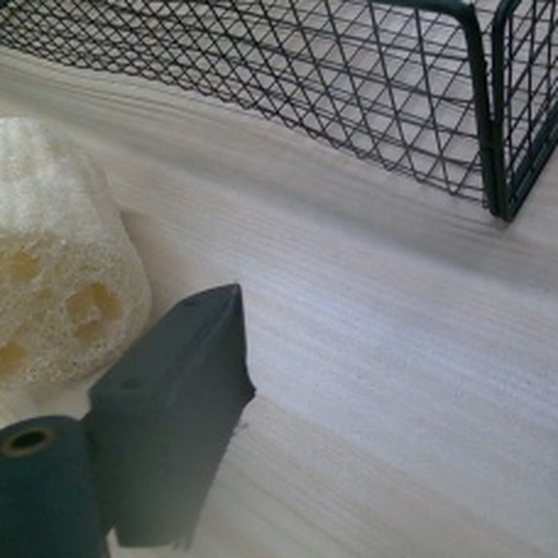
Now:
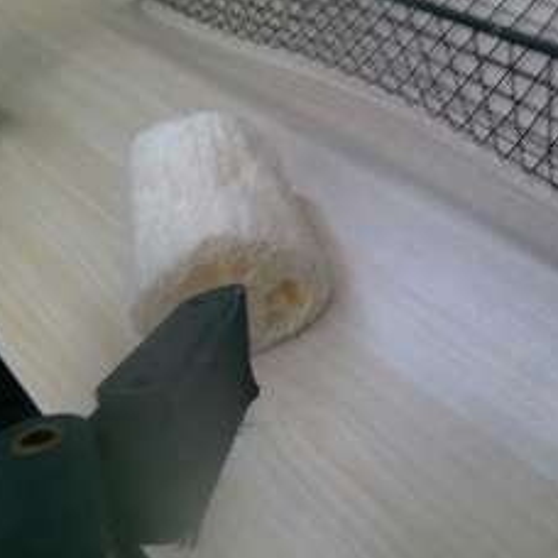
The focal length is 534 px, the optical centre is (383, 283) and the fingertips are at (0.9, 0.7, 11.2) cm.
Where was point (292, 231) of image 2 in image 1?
[92, 226]
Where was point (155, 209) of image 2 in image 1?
out of view
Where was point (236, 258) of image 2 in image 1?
[11, 253]
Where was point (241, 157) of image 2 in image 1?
[38, 157]
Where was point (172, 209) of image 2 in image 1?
out of view
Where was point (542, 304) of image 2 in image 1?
[382, 284]
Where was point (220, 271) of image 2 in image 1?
out of view
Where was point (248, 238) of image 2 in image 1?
[24, 229]
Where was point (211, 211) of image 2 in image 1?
out of view
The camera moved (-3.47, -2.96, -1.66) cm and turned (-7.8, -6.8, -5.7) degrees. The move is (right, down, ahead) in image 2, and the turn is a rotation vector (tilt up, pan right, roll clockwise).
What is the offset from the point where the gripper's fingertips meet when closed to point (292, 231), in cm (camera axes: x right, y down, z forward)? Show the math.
Match in image 1: (92, 226)
Lens distortion: small
With the camera's turn undone = (92, 226) rotated by (7.8, 6.8, 5.7) degrees = (173, 131)
Shift in x = 173 - 292 = -119 px
Pixels from centre = 173 - 383 = -210 px
Depth = (focal length * move right - pixels from centre * move ahead) / shift = (534 * (-3.47) - (-210) * (-1.66)) / (-119) = (-1852.98 - 348.6) / (-119) = -2201.58 / (-119) = 18.5 cm
Right of the camera = (x - centre x) * depth / focal length = (292 - 383) * 18.5 / 534 = -3.2 cm
Down from the camera = (y - centre y) * depth / focal length = (231 - 283) * 18.5 / 534 = -1.8 cm
From the fingertips = (right, down, depth) - fingertips = (-3.2, -1.8, 18.5) - (0.9, 0.7, 11.2) = (-4.1, -2.5, 7.3) cm
If I closed now, would that point be between the fingertips? no
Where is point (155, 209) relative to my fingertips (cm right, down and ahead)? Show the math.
Match in image 1: out of view, so can't triangulate
Depth by eye ≈ 18.0 cm
Right of the camera = (x - centre x) * depth / focal length = (155 - 383) * 18.0 / 534 = -7.7 cm
Down from the camera = (y - centre y) * depth / focal length = (209 - 283) * 18.0 / 534 = -2.5 cm
From the fingertips = (right, down, depth) - fingertips = (-7.7, -2.5, 18.0) - (0.9, 0.7, 11.2) = (-8.6, -3.2, 6.8) cm
If I closed now, would that point be between the fingertips? no
